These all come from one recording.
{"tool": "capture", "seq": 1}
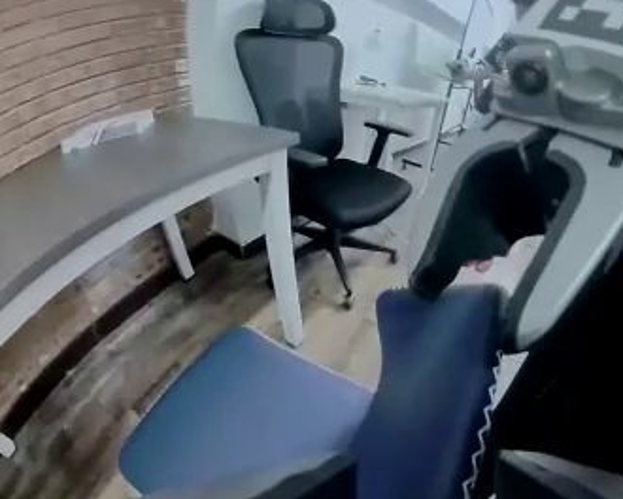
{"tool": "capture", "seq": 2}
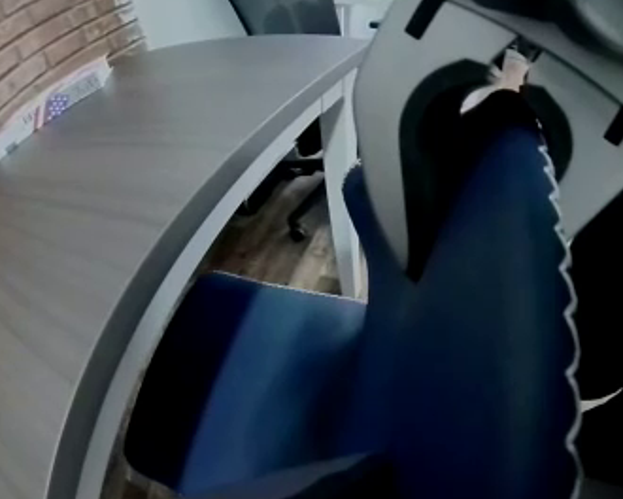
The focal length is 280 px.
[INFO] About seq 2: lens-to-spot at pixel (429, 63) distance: 0.075 metres.
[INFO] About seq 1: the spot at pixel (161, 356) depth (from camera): 1.102 metres.
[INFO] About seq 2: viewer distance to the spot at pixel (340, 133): 0.513 metres.
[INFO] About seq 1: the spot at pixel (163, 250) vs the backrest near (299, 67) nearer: The backrest near (299, 67).
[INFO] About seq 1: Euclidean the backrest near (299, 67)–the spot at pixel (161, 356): 1.230 metres.
